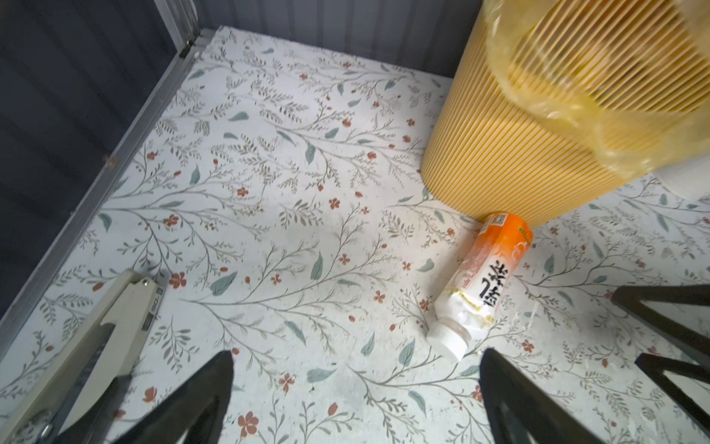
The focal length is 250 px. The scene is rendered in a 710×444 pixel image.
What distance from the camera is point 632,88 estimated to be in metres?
0.174

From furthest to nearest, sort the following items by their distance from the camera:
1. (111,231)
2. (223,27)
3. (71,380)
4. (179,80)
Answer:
(223,27) > (179,80) > (111,231) > (71,380)

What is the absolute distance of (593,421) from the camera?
28.3cm

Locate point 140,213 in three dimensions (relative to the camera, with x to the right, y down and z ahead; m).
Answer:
(-0.272, -0.010, 0.314)

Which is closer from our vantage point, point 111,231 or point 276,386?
point 276,386

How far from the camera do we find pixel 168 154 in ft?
1.164

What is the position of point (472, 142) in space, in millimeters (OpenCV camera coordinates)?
(132, -84, 280)

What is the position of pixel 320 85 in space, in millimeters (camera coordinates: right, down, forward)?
(-64, -235, 457)

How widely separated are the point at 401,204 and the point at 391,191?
0.025 meters

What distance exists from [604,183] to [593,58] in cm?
13.6

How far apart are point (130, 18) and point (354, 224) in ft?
1.561

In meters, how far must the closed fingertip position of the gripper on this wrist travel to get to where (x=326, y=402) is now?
0.208

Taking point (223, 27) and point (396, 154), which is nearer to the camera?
point (396, 154)

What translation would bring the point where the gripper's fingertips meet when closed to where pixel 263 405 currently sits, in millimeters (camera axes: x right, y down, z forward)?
(-92, 121, 156)

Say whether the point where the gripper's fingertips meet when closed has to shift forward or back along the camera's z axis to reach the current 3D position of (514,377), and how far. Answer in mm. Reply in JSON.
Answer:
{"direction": "back", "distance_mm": 21}

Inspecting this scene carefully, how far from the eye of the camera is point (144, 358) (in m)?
0.253

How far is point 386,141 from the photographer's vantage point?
1.386ft

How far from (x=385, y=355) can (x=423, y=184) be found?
0.238m

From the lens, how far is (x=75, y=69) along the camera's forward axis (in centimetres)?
32.8

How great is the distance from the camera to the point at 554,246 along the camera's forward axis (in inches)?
14.87

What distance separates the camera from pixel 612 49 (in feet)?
0.553

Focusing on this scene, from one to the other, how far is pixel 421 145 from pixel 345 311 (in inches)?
11.33

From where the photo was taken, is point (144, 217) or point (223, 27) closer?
point (144, 217)

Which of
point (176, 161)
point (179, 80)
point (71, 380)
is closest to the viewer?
point (71, 380)

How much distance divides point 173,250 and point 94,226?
98 mm

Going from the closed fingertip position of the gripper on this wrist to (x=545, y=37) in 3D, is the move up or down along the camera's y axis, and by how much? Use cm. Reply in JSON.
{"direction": "up", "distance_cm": 17.3}

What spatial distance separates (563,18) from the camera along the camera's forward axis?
16.6 cm
